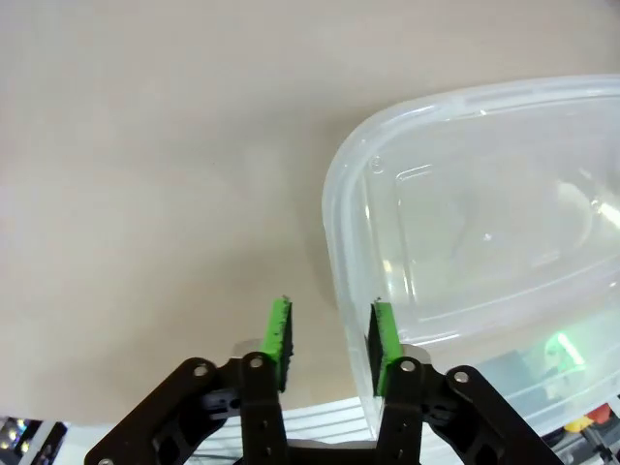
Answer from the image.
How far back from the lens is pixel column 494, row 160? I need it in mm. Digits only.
205
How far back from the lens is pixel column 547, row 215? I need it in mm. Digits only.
220
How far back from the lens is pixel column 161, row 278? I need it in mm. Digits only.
231
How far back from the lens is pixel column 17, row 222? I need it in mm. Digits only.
212
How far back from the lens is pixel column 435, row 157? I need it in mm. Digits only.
205
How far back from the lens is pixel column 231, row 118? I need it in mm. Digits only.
194
